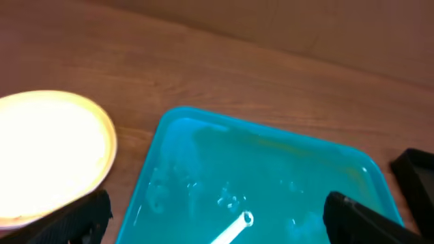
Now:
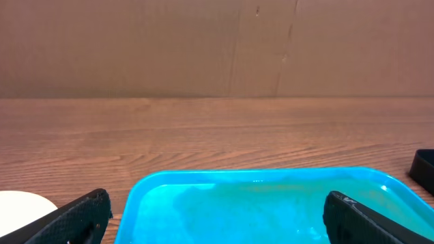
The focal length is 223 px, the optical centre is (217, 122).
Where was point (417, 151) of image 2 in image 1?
[408, 149]
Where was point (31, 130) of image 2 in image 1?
[78, 36]
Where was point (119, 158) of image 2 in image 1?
[153, 84]
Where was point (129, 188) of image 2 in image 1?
[160, 114]
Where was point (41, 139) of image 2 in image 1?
[88, 48]
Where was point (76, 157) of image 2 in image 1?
[117, 74]
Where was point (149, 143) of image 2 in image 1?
[180, 76]
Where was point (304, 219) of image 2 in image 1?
[289, 175]
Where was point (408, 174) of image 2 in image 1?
[390, 163]
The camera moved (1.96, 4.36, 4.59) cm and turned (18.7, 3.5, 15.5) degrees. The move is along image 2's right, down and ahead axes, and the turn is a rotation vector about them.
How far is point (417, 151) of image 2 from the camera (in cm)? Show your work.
Same point in image 1: (408, 149)
Lens distortion: small
Corrected for the turn = (408, 149) rotated by (-18.7, -3.5, -15.5) degrees = (405, 171)
Parallax in y = 171 - 151 = 20 px
Pixels from centre = 171 - 122 = 49 px
Depth = (focal length × move down - pixels from centre × move ahead) / parallax = (223 × 4.36 - 49 × 4.59) / 20 = (972.28 - 224.91) / 20 = 747.37 / 20 = 37.4 cm
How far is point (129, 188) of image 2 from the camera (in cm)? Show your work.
Same point in image 1: (160, 114)
Lens distortion: small
Corrected for the turn = (160, 114) rotated by (-18.7, -3.5, -15.5) degrees = (152, 207)
Parallax in x = 152 - 129 = 23 px
Pixels from centre = 152 - 217 = -65 px
Depth = (focal length × move right - pixels from centre × move ahead) / parallax = (223 × 1.96 - (-65) × 4.59) / 23 = (437.08 - (-298.35)) / 23 = 735.43 / 23 = 32.0 cm
